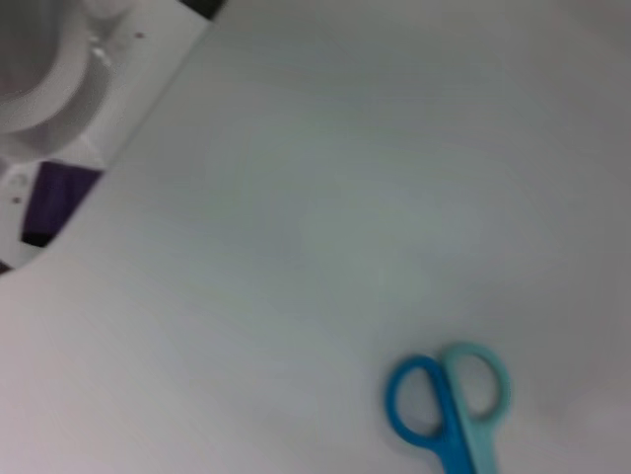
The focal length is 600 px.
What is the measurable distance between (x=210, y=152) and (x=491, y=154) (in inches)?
4.80

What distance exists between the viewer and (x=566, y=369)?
0.25 meters

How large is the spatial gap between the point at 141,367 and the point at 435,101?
0.544 feet

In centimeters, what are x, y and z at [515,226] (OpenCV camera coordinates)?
(8.4, -0.5, 26.0)

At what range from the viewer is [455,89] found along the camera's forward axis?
0.873 feet

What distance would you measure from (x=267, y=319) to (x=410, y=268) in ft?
0.21

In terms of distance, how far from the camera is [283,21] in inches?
10.23

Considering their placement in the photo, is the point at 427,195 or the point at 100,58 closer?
the point at 427,195

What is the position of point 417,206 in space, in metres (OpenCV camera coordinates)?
(0.041, -0.014, 0.256)

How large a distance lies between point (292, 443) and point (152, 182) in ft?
0.39

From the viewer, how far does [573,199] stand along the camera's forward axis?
0.871 ft

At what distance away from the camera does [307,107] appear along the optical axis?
0.26 m

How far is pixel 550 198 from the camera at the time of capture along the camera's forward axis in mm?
264

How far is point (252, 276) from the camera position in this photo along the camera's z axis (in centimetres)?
24.2

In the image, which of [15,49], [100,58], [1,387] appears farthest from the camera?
[100,58]

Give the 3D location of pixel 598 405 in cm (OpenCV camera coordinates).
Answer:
(11.6, 7.0, 25.3)

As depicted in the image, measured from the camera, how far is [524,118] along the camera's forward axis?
268 mm

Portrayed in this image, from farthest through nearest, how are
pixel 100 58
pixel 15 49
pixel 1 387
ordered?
pixel 100 58, pixel 15 49, pixel 1 387

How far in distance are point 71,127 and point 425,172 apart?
568mm

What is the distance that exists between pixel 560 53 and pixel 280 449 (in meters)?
0.21

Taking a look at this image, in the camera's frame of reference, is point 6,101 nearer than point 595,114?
No

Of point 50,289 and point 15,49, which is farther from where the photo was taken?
point 15,49

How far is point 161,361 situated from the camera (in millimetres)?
233
